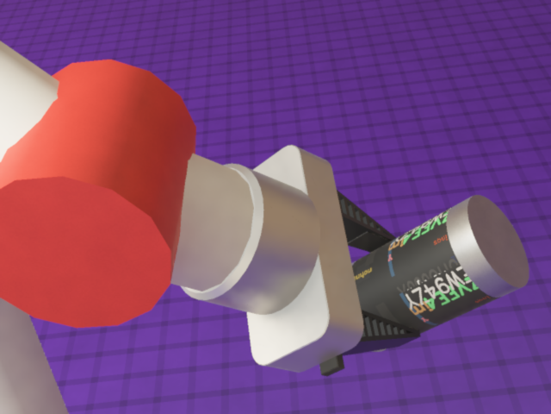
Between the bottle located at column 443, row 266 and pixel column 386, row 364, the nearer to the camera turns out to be the bottle located at column 443, row 266.
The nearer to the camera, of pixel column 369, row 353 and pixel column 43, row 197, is pixel column 43, row 197.
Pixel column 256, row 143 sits 1304 mm from the camera.
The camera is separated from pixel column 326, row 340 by 397 mm.
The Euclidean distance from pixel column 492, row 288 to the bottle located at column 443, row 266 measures 30 mm.
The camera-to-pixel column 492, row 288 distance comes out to 447 mm.
